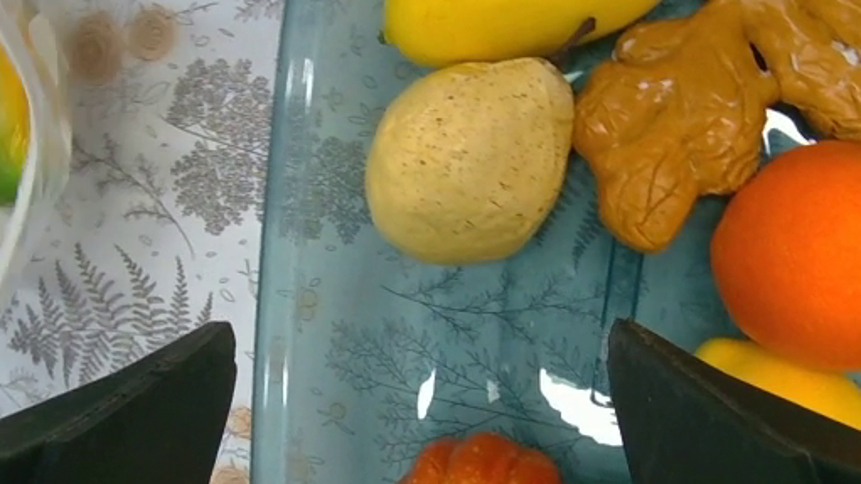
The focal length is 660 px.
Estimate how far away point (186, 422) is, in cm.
11.9
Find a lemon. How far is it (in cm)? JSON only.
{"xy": [828, 393], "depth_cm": 21.1}
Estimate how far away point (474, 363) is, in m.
0.305
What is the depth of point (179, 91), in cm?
34.7
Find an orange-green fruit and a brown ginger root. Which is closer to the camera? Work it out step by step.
Orange-green fruit: pixel (839, 247), depth ≈ 18.5 cm
Brown ginger root: pixel (671, 115), depth ≈ 23.5 cm
Depths: 18.5 < 23.5
Answer: orange-green fruit
